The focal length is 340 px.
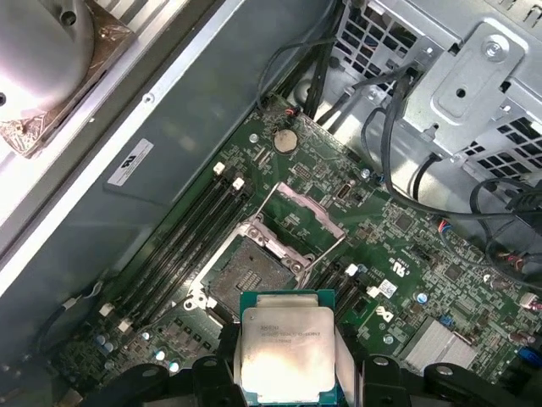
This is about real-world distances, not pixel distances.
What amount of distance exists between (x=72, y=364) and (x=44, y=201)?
0.210 meters

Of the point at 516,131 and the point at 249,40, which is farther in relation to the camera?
the point at 516,131

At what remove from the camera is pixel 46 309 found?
221mm

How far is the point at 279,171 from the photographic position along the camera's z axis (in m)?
0.292

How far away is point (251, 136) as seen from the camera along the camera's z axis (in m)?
0.293

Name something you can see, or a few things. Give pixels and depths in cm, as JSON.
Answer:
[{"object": "cpu cover", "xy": [298, 210], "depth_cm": 28.9}]

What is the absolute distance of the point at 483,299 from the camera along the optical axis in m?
0.281

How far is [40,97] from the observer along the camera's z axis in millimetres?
296

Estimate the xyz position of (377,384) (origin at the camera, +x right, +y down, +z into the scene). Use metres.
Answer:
(0.031, 0.051, 0.096)

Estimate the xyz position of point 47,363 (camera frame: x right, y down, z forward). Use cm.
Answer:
(-16.7, 11.7, 25.0)

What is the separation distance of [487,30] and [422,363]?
24.6 centimetres

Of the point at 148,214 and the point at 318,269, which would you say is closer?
the point at 148,214

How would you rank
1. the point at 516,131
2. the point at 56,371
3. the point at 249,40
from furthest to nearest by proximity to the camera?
the point at 56,371 > the point at 516,131 > the point at 249,40

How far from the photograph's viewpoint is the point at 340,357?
0.470 ft

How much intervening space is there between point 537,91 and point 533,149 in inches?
1.77

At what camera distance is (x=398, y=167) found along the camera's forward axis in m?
0.304

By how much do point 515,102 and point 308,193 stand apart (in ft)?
0.511

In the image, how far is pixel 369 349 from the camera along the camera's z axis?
28.0 centimetres
